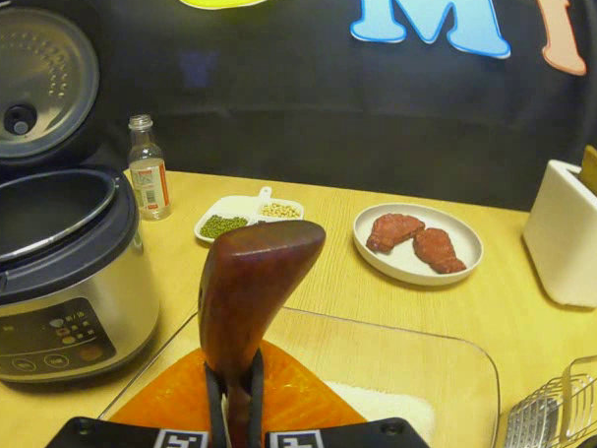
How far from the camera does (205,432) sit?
0.217 feet

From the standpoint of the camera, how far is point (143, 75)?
0.620 meters

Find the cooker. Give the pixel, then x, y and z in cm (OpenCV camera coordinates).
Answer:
(40, 286), at (-14.7, 4.4, 13.5)

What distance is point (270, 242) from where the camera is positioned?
8.1 cm

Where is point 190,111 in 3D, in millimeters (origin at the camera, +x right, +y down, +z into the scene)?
(-247, -303, 673)

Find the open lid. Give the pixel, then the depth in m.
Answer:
(15, 83), 0.194 m

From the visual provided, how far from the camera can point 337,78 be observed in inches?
24.16

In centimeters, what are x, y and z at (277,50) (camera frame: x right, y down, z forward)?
(-2.7, -42.2, 58.9)

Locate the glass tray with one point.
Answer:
[444,373]

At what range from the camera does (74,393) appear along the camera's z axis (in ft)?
0.665

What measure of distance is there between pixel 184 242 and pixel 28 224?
0.241 m

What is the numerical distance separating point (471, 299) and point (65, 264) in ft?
1.447

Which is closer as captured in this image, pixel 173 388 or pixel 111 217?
pixel 173 388

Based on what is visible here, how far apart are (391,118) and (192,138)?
47.4 centimetres

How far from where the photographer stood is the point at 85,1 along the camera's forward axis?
17.3 centimetres

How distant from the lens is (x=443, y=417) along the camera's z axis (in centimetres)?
21.8

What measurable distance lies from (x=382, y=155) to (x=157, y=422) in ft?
2.330

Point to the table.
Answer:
[522,314]

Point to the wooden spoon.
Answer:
(253,294)

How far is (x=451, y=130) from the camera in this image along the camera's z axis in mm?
640

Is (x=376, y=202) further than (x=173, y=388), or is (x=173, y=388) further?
(x=376, y=202)
